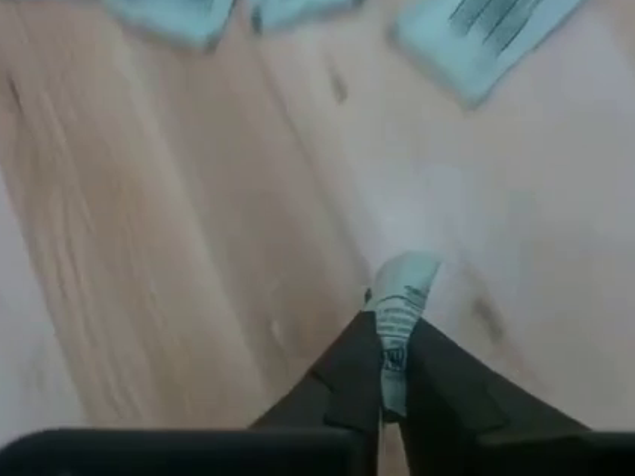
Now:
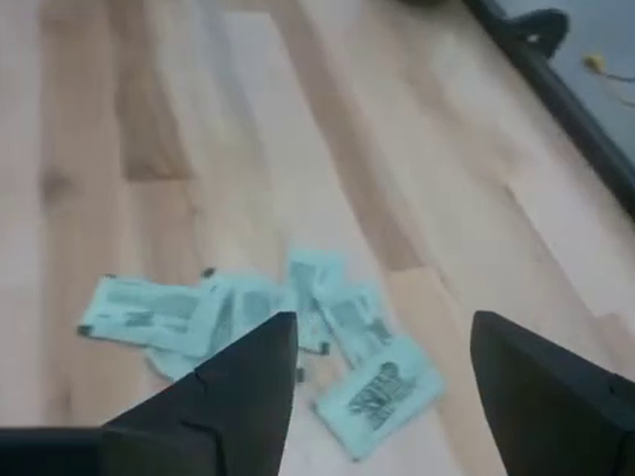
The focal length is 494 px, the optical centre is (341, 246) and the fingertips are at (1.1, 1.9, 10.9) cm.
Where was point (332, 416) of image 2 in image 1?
[426, 39]
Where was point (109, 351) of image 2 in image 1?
[55, 12]
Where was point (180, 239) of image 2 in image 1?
out of view
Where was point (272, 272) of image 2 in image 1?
out of view
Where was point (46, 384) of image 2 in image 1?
out of view
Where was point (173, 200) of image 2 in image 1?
out of view
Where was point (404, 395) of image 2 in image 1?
out of view
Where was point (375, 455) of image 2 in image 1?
[499, 93]
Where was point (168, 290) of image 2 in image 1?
out of view
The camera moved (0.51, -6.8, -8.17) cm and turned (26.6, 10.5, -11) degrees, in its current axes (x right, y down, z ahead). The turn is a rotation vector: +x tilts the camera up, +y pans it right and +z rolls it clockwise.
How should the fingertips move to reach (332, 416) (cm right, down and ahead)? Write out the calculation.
Same point in image 1: (426, 39)
Lens distortion: small
Without the rotation = (426, 39) rotated by (-26.6, -10.5, 11) degrees = (344, 290)
Shift in y = 290 - 416 = -126 px
Pixels from centre = 290 - 246 = 44 px
Depth = (focal length × move down - pixels from centre × move ahead) / shift = (494 × (-6.8) - 44 × (-8.17)) / (-126) = (-3359.2 - (-359.48)) / (-126) = -2999.72 / (-126) = 23.8 cm
Right of the camera = (x - centre x) × depth / focal length = (332 - 341) × 23.8 / 494 = -0.4 cm
Down from the camera = (y - centre y) × depth / focal length = (416 - 246) × 23.8 / 494 = 8.2 cm
From the fingertips = (right, down, depth) - fingertips = (-0.4, 8.2, 23.8) - (1.1, 1.9, 10.9) = (-1.5, 6.3, 12.9) cm
Would the fingertips close on that exact spot? no
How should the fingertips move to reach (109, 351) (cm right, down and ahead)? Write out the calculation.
Same point in image 1: (55, 12)
Lens distortion: small
Without the rotation = (55, 12) rotated by (-26.6, -10.5, 11) degrees = (-3, 188)
Shift in y = 188 - 351 = -163 px
Pixels from centre = 188 - 246 = -58 px
Depth = (focal length × move down - pixels from centre × move ahead) / shift = (494 × (-6.8) - (-58) × (-8.17)) / (-163) = (-3359.2 - 473.86) / (-163) = -3833.06 / (-163) = 23.5 cm
Right of the camera = (x - centre x) × depth / focal length = (109 - 341) × 23.5 / 494 = -11.0 cm
Down from the camera = (y - centre y) × depth / focal length = (351 - 246) × 23.5 / 494 = 5.0 cm
From the fingertips = (right, down, depth) - fingertips = (-11.0, 5.0, 23.5) - (1.1, 1.9, 10.9) = (-12.1, 3.1, 12.6) cm
Would the fingertips close on that exact spot? no
